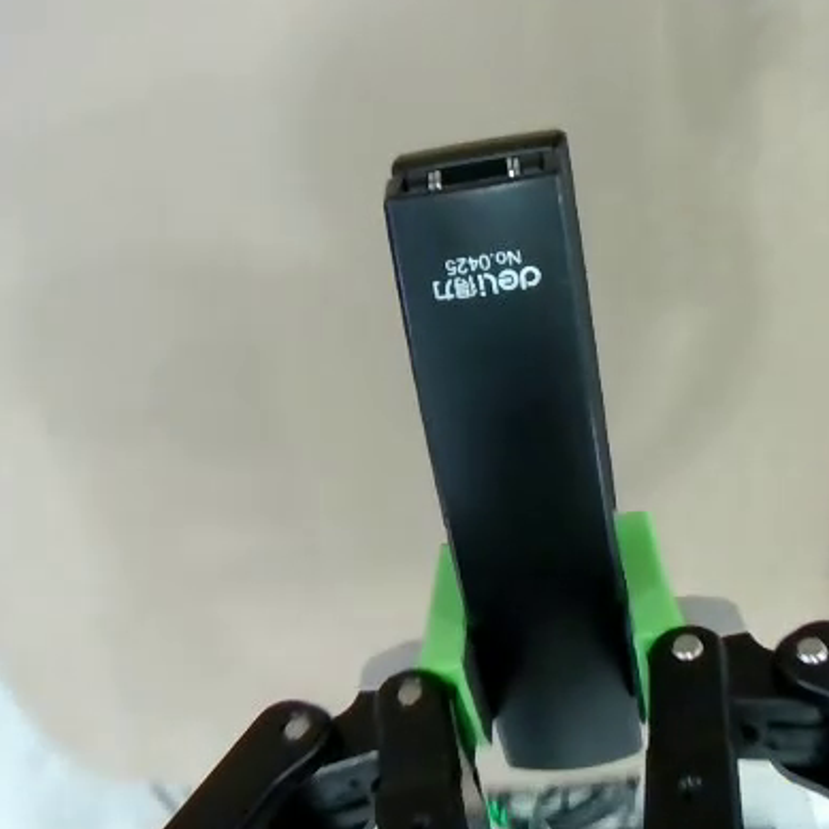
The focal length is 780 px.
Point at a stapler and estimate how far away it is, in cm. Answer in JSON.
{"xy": [506, 446], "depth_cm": 11.9}
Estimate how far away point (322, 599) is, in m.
0.302
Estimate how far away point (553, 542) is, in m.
0.123
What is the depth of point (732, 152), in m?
0.222
